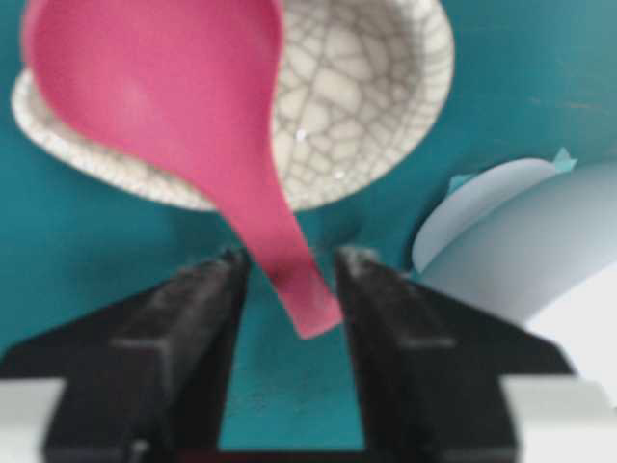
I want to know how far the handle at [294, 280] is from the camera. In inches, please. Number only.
7
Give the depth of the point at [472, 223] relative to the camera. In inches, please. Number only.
9
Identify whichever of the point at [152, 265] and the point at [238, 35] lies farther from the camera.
point at [152, 265]
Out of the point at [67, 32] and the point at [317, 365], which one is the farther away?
point at [317, 365]
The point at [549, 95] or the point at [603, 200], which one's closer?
point at [603, 200]
